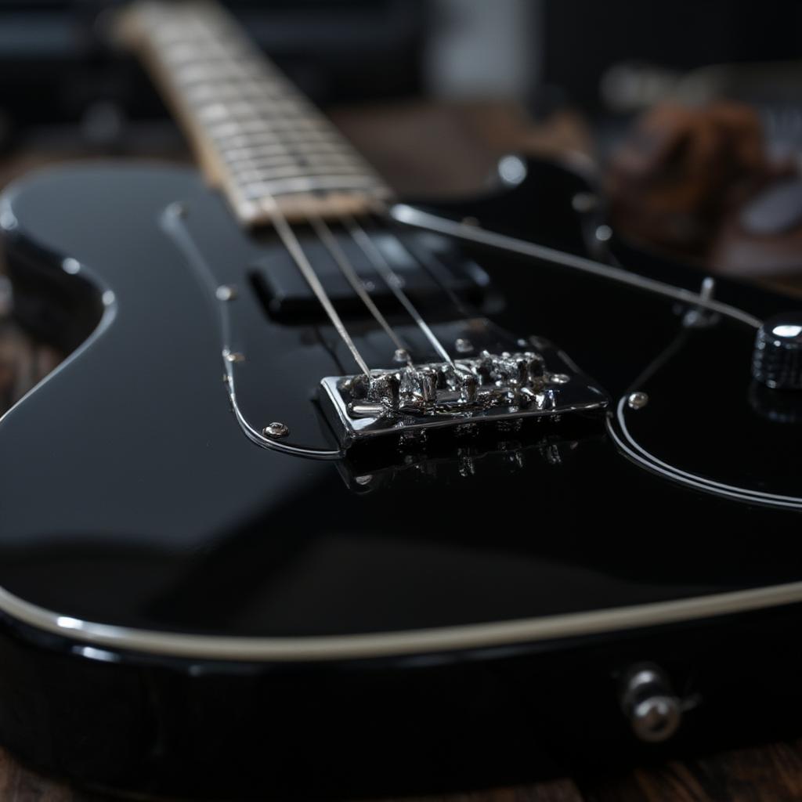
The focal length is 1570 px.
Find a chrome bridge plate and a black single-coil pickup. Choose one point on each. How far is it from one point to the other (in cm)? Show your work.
Chrome bridge plate: pixel (460, 393), depth ≈ 46.3 cm
Black single-coil pickup: pixel (399, 251), depth ≈ 58.7 cm
Difference in the image plane ≈ 5.7 cm
Depth difference = 58.7 − 46.3 = 12.4 cm
Distance = √(difference in the image plane² + depth difference²) = √(5.7² + 12.4²) = 13.6 cm
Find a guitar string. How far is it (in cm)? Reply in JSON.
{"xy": [311, 278], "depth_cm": 55.0}
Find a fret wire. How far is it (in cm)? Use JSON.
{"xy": [307, 186], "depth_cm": 64.2}
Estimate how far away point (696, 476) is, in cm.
44.6
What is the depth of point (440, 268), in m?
0.569
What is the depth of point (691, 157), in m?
0.712
